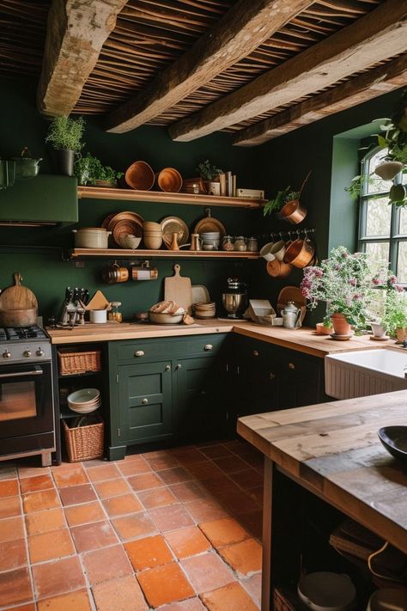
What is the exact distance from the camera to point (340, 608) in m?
1.36

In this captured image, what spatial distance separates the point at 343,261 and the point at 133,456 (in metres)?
2.23

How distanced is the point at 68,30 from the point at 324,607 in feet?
8.22

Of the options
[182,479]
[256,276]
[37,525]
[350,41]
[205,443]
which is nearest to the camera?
[350,41]

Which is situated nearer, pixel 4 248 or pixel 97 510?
pixel 97 510

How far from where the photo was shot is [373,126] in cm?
343

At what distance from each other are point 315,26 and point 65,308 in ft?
8.60

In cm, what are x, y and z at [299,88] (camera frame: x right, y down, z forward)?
(60, -137, 297)

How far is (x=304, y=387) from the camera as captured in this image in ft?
10.4

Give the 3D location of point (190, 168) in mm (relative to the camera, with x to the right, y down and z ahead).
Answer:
(-126, -1305, 4473)

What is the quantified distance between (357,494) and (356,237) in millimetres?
3047

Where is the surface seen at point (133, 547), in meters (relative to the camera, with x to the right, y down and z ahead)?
(-0.38, 1.31, 2.54)

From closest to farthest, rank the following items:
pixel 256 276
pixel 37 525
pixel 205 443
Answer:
1. pixel 37 525
2. pixel 205 443
3. pixel 256 276

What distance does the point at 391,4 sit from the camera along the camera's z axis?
2.09m

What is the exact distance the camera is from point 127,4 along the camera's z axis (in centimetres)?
222

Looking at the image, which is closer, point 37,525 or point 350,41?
point 350,41

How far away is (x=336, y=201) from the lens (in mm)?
3732

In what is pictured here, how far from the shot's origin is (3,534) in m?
2.66

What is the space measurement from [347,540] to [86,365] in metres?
2.56

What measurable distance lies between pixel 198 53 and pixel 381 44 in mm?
934

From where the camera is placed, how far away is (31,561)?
2430 mm

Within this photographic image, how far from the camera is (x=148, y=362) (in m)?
3.66

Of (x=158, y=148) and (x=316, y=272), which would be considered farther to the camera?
(x=158, y=148)
